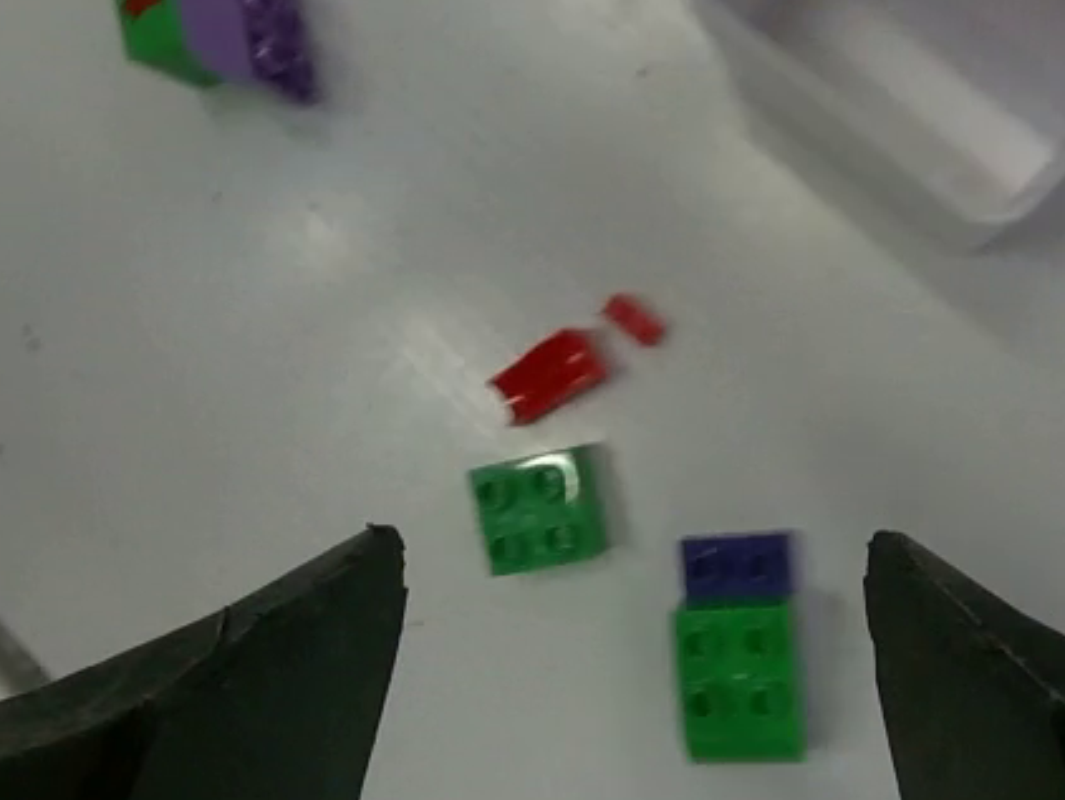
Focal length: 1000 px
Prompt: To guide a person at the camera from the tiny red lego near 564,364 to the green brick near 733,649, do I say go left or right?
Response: Right.

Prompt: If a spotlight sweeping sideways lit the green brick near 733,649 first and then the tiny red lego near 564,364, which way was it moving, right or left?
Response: Left.

